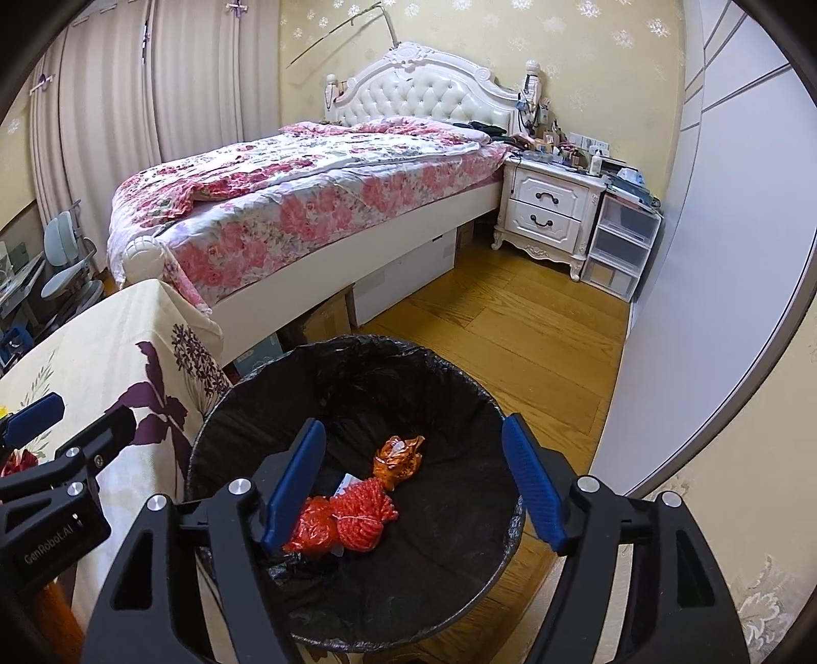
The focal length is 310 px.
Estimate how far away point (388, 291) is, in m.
1.213
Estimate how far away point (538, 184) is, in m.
1.335
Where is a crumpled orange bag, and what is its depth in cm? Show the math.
Position in the image: (398, 459)
Endpoints: (385, 442), (414, 474)
Apparent span = √((414 − 385)² + (474 − 442)²) = 43 px
True span ≈ 4.6 cm
Distance = focal length × true span ÷ apparent span = 310 × 4.6 ÷ 43 = 33.2 cm
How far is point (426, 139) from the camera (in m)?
1.158
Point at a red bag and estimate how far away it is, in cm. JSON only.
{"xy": [314, 528], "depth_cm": 24.3}
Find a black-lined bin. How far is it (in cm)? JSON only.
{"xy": [327, 368], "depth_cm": 30.3}
